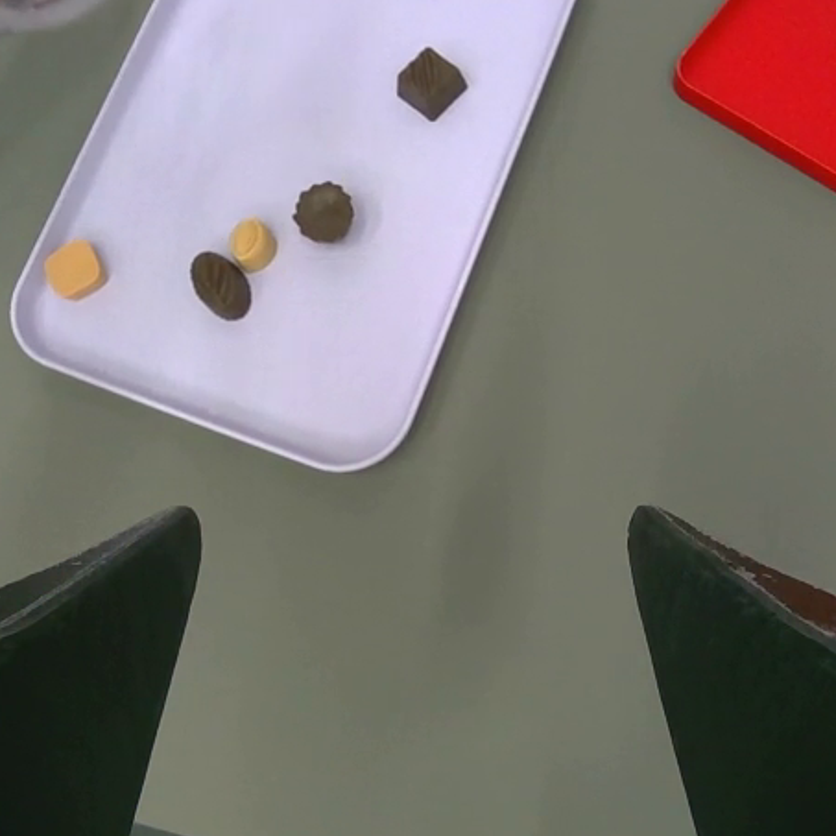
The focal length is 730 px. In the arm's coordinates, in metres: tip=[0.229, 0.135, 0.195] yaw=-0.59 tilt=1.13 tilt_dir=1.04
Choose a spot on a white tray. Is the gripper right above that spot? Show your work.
White tray: at (255, 89)
Where the gripper would land: (473, 569)
Error right in the image ≈ -0.112 m
Error up in the image ≈ 0.254 m
Image right, in the arm's axes = (cos(yaw), sin(yaw)) = (cos(-0.59), sin(-0.59)) = (0.831, -0.556)
Image up, in the arm's axes = (-sin(yaw), cos(yaw)) = (0.556, 0.831)
Move = error right · image right + error up · image up = -0.112 · (0.831, -0.556) + 0.254 · (0.556, 0.831) = (0.048, 0.273) m
New position = tip + move = (0.229, 0.135) + (0.048, 0.273) = (0.277, 0.408) m
Distance to move = √(0.048² + 0.273²) = 0.277 m
Lined up (within 0.02 m)? 0.277 ≥ 0.02, so no
